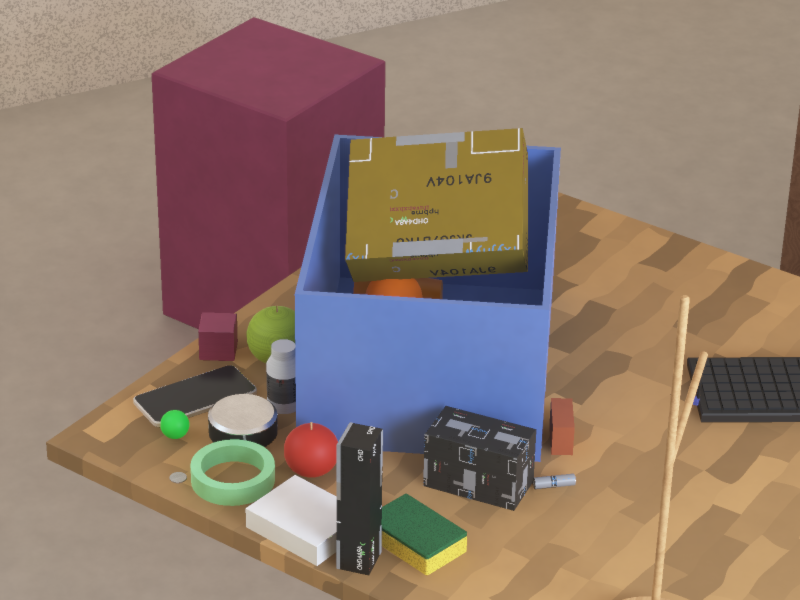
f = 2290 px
distance from camera to the battery at column 554, row 481? Measure in centimeters. Just the number. -> 274
If I'm looking through this camera, how far away is the box at column 479, row 457? Measure in centimeters. Just the number. -> 269
What depth does the camera see the sponge at column 420, row 535 at? Measure in centimeters. Just the number. -> 262
Is the spot at column 365, row 107 less than 1000 cm out from the lens? -> yes
I need the actual distance from the box at column 479, row 457 to the sponge at column 420, row 535, not the on-screen one. Measure in centimeters. Just the number. -> 13
